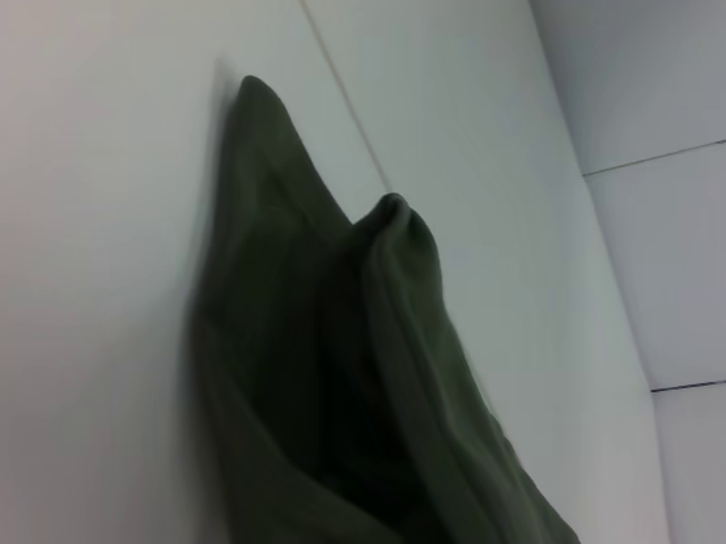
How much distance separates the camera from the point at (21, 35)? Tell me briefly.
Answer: It's roughly 16.2 cm from the lens.
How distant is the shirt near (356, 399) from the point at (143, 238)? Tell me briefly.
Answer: Close to 8.4 cm.
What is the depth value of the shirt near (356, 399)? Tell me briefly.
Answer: 23.5 cm or so.
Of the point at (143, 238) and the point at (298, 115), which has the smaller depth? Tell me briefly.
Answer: Should be the point at (143, 238).
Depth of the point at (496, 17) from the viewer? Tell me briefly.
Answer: The camera is 65.8 cm from the point at (496, 17).
